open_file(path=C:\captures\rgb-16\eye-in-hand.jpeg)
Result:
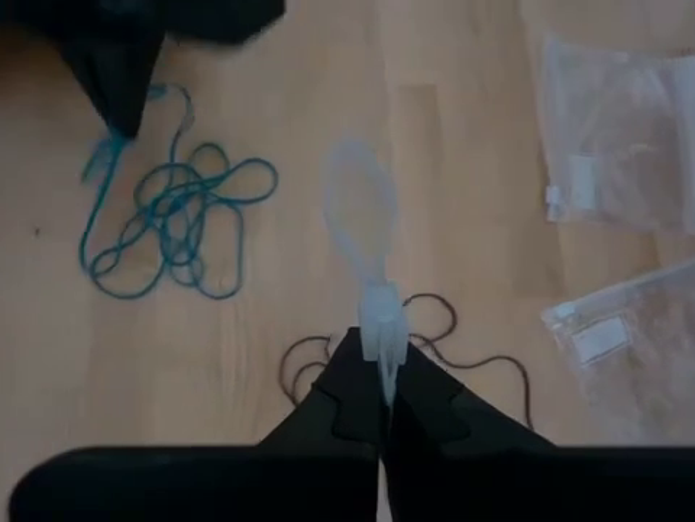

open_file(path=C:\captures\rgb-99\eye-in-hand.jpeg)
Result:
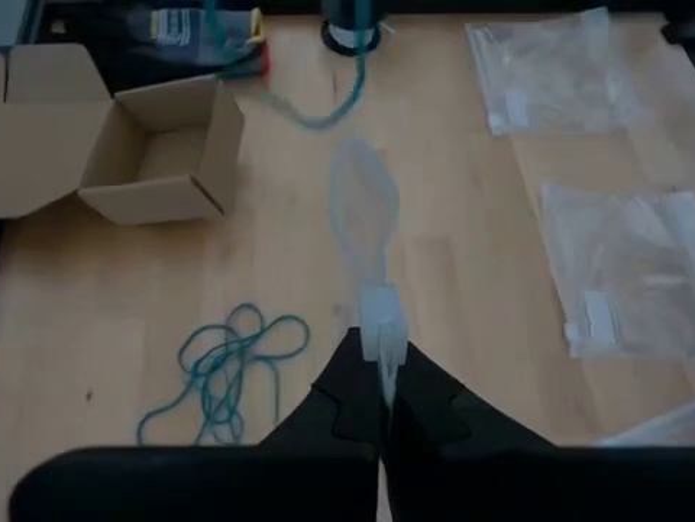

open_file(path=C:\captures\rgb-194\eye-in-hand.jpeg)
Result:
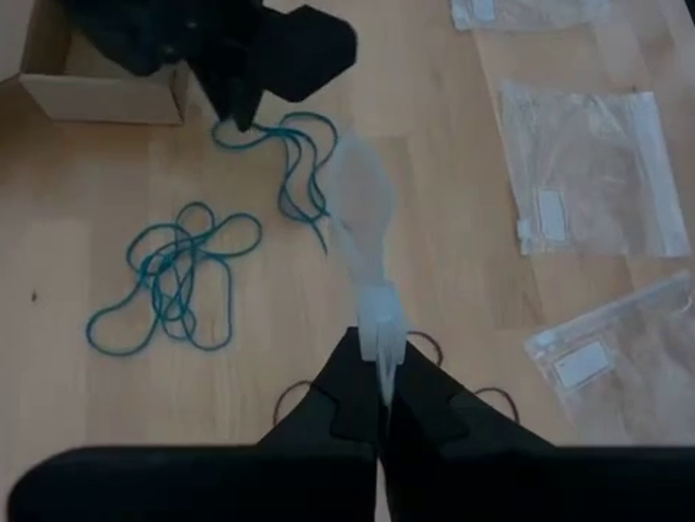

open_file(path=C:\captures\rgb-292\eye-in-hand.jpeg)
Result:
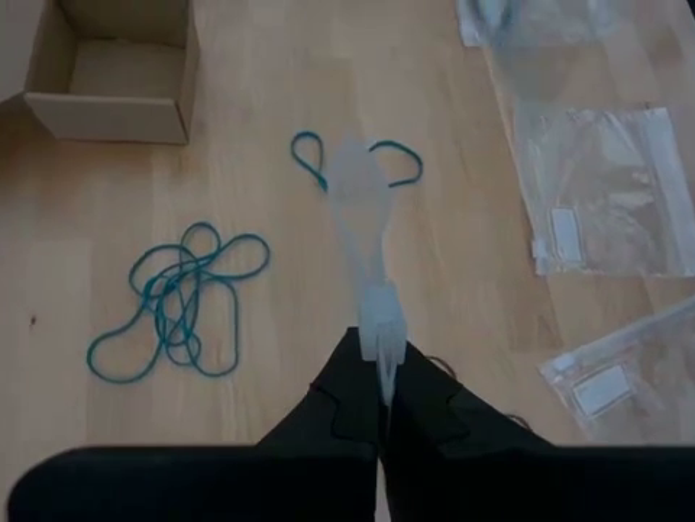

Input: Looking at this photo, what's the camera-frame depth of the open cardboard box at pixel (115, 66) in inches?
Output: 15.3 inches.
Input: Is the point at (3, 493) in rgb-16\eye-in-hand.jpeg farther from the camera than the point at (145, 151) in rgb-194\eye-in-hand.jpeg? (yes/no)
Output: No.
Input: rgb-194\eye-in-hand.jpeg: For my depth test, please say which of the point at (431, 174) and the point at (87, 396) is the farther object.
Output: The point at (431, 174).
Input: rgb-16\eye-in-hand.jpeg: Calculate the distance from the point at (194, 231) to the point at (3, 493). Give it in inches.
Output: 7.9 inches.
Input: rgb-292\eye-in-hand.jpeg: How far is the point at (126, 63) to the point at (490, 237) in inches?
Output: 13.3 inches.
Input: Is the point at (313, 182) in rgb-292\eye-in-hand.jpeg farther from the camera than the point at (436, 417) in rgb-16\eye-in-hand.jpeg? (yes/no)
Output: Yes.
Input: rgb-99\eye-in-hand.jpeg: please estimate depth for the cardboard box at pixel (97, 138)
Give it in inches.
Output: 14.9 inches.
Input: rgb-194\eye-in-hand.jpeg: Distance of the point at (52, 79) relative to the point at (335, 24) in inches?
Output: 7.9 inches.
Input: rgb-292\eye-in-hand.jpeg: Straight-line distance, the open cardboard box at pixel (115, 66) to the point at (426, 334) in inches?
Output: 13.3 inches.
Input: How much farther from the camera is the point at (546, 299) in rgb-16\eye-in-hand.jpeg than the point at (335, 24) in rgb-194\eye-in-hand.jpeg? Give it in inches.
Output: 3.4 inches.
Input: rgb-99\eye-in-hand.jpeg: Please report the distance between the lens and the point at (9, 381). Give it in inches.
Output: 13.2 inches.
